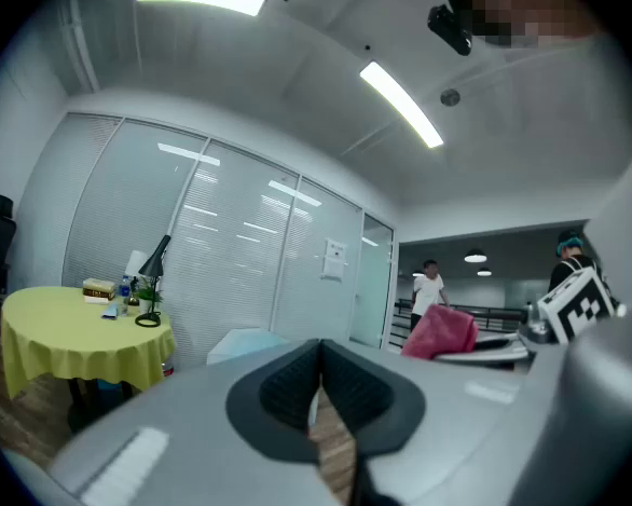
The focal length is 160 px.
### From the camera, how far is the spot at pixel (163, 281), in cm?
114.7 centimetres

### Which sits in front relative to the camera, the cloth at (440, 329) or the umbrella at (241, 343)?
the cloth

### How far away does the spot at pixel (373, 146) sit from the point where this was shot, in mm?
2466 millimetres

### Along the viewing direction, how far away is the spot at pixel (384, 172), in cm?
297.6 centimetres

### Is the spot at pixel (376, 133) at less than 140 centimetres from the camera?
no

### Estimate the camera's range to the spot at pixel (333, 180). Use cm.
227.2 centimetres

